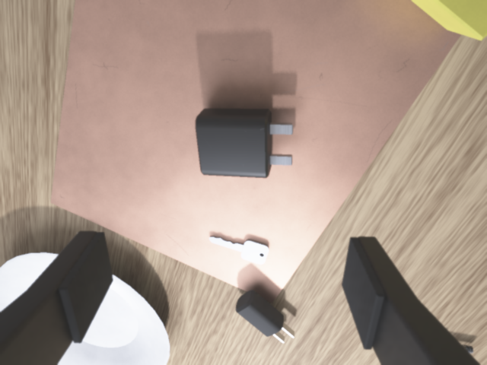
Input: Measured only along the gripper's pointing direction, how far away from the fingertips is the plate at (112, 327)?
a. 114 mm
b. 171 mm
Output: b
Input: need to line the fingers up with the plug at (262, 315), which way, left or right?
a. right
b. left
Output: a
Input: What forward distance along the gripper's pointing direction separates the fingertips from the key?
a. 69 mm
b. 273 mm
c. 137 mm
d. 34 mm
Output: c
Input: How much left-right adjustment before the fingers are lined up with the spot at pixel (383, 36)?
a. 84 mm to the left
b. 84 mm to the right
Output: b
Input: For the plate, what's the left/right correction for the gripper?
a. 140 mm to the left
b. 140 mm to the right
Output: a
Input: Find the gripper displacement, left-right and up-down in the camera view, that aligns it with the charger at (238, 142). [mm]
Output: 1 mm to the right and 7 mm up.
Input: Move the jaws to point at the spot at pixel (227, 118): how far each way?
a. 6 mm to the left and 22 mm down
b. 6 mm to the left and 22 mm up
Output: b
